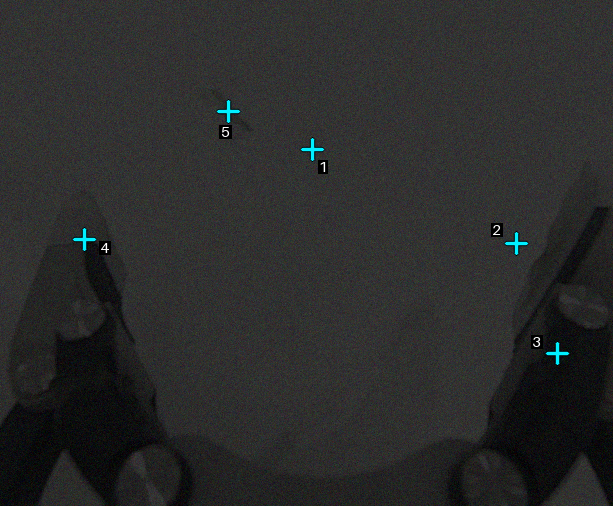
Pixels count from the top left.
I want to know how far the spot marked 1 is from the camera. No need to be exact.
The spot marked 1 sits about 23 cm away.
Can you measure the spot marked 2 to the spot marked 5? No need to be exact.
About 16 cm apart.
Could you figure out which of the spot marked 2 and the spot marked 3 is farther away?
the spot marked 2
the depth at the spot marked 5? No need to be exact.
23 cm or so.
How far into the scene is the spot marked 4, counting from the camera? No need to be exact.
Depth: 10 cm.
